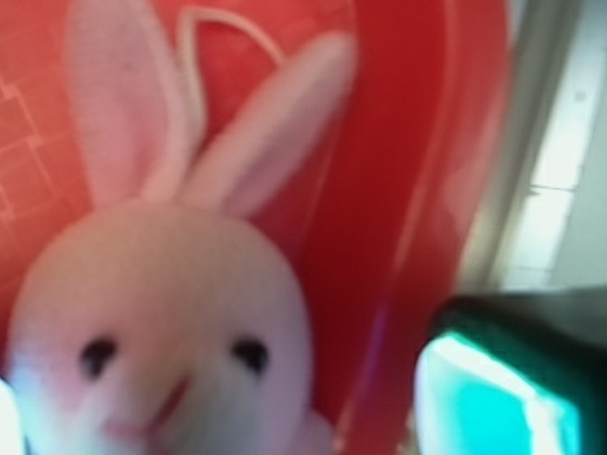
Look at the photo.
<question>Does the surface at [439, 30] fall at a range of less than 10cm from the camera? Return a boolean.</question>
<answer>True</answer>
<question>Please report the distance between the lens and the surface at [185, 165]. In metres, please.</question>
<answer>0.072m.</answer>
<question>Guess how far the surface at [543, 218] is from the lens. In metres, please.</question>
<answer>0.090m.</answer>
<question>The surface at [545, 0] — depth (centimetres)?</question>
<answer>9.7cm.</answer>
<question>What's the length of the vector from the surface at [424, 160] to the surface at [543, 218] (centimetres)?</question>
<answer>2.8cm.</answer>
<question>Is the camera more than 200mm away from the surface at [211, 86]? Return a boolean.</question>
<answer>False</answer>
